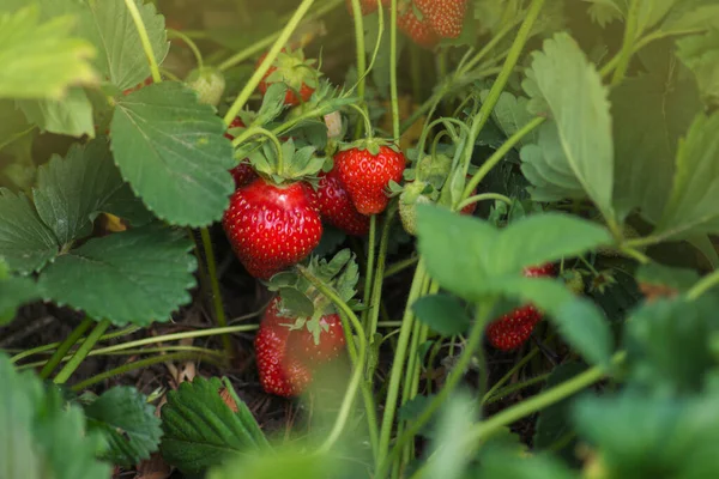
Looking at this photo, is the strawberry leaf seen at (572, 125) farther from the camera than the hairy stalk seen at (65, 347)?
no
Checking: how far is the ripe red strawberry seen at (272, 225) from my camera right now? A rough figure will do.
47 cm
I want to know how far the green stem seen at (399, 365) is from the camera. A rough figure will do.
45 cm
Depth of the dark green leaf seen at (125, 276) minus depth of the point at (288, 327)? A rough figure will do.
-9 cm
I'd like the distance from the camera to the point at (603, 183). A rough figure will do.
39 cm
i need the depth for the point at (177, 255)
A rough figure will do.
43 cm
